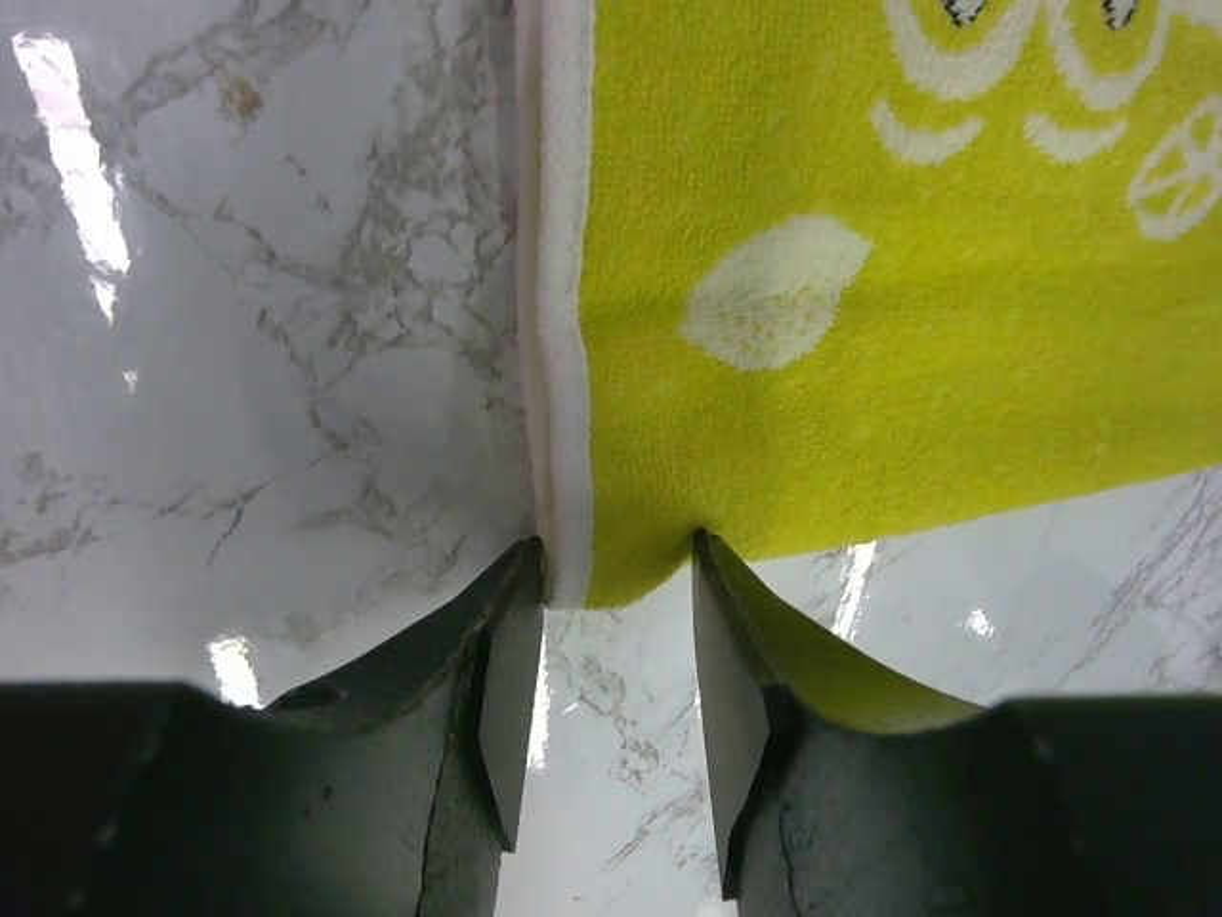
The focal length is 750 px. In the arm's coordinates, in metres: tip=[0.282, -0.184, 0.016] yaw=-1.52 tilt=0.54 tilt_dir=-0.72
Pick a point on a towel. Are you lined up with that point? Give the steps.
Towel: pixel (871, 266)
Going straight down, the gripper lands at: (613, 555)
Gap right in the picture ≈ 0.053 m
Gap up in the picture ≈ 0.052 m
Picture right, in the arm's axes = (cos(yaw), sin(yaw)) = (cos(-1.52), sin(-1.52)) = (0.051, -0.999)
Picture up, in the arm's axes = (-sin(yaw), cos(yaw)) = (0.999, 0.051)
Move = gap right × picture right + gap up × picture up = 0.053 × (0.051, -0.999) + 0.052 × (0.999, 0.051) = (0.055, -0.050) m
New position = tip + move = (0.282, -0.184) + (0.055, -0.050) = (0.337, -0.234) m
Length of the move = √(0.055² + (-0.050)²) = 0.074 m
Lined up (within 0.02 m)? 0.074 ≥ 0.02, so no
